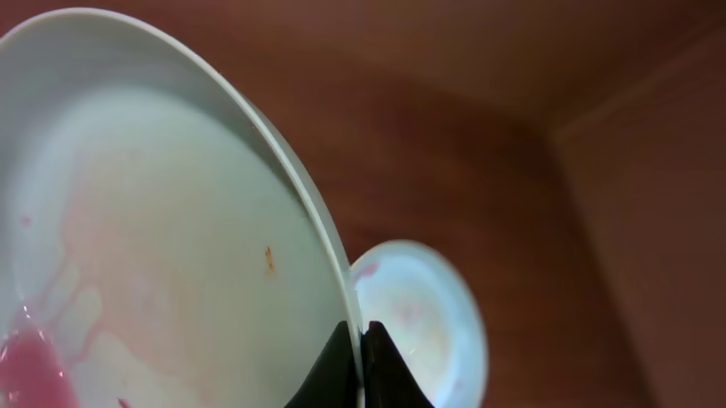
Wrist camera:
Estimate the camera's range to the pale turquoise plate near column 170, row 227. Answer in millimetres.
122 millimetres
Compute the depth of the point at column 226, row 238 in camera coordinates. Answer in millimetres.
114 millimetres
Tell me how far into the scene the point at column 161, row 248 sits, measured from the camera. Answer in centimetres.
12.5 centimetres
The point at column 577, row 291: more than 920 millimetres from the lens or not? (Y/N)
N
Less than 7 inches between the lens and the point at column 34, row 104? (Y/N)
Y
